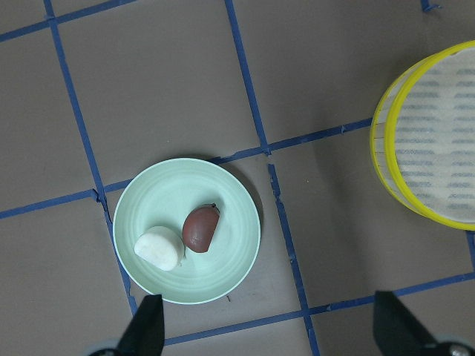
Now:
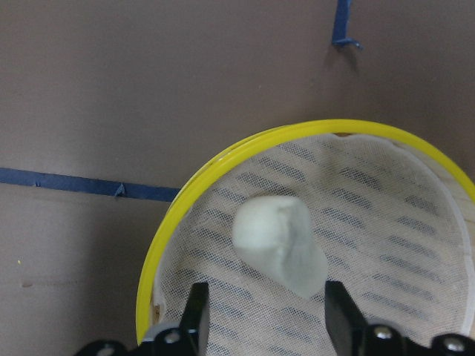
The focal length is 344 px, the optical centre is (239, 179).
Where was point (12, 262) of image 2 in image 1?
[305, 181]
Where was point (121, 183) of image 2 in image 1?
[342, 125]
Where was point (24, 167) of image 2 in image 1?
[295, 135]
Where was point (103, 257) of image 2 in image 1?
[346, 164]
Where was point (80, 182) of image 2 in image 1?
[323, 132]
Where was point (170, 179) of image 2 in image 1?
[365, 114]
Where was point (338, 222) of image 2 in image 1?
[464, 100]
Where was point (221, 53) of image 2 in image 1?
[368, 42]
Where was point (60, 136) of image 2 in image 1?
[306, 114]
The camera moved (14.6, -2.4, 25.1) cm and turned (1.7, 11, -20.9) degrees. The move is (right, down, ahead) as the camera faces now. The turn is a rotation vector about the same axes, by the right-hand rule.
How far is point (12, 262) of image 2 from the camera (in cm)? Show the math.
Match in image 1: (305, 181)
Lens distortion: small
Corrected for the turn = (305, 181) rotated by (-1.7, -11, 20.9) degrees = (233, 202)
Parallax in x = 233 − 12 = 221 px
Pixels from centre = 233 − 239 = -6 px
Depth = (focal length × move right − pixels from centre × move ahead) / parallax = (344 × 14.6 − (-6) × 25.1) / 221 = (5022.4 − (-150.6)) / 221 = 5173 / 221 = 23.4 cm
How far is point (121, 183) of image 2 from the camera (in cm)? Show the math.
Match in image 1: (342, 125)
Lens distortion: small
Corrected for the turn = (342, 125) rotated by (-1.7, -11, 20.9) degrees = (284, 164)
Parallax in x = 284 − 121 = 163 px
Pixels from centre = 284 − 239 = 45 px
Depth = (focal length × move right − pixels from centre × move ahead) / parallax = (344 × 14.6 − 45 × 25.1) / 163 = (5022.4 − 1129.5) / 163 = 3892.9 / 163 = 23.9 cm
